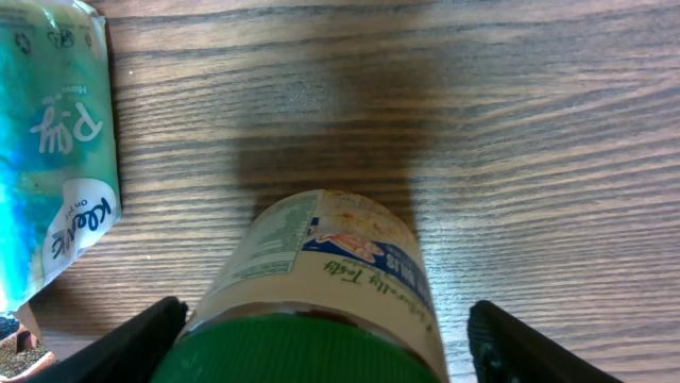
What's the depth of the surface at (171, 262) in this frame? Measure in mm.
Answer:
138 mm
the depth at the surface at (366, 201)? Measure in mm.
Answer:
114 mm
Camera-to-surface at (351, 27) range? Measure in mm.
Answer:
99 mm
